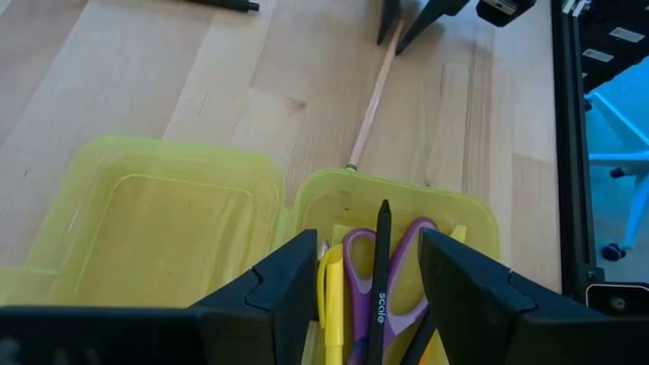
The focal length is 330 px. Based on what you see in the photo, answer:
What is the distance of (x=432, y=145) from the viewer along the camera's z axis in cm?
28.1

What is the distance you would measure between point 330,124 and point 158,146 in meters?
0.130

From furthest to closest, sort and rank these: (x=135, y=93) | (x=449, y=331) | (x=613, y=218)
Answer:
(x=613, y=218) > (x=135, y=93) > (x=449, y=331)

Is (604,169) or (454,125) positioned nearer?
(454,125)

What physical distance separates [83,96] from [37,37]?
0.062 metres

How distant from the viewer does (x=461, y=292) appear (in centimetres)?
7.5

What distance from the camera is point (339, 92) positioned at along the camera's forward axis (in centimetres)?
28.0

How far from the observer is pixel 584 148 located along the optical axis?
307 mm

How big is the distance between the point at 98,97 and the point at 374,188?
21.2 centimetres

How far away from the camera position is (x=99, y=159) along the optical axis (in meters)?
0.226

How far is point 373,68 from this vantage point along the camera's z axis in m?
0.295

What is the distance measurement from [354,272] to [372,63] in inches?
7.31

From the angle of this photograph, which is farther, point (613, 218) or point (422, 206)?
point (613, 218)

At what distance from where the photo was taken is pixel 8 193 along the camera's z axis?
21.0cm

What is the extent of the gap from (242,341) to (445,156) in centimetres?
26.3

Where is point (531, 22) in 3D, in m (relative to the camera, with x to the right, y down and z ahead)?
(0.224, -0.179, 0.355)

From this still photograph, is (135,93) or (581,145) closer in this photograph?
(135,93)

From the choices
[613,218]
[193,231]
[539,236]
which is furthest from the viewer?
[613,218]

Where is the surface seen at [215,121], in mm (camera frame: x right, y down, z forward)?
(-86, -50, 251)

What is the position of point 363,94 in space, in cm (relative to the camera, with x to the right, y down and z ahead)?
(3.1, -7.9, 28.4)

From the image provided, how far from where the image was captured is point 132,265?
21.0 centimetres

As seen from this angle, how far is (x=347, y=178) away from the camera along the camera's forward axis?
0.223m

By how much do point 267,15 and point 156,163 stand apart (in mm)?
163
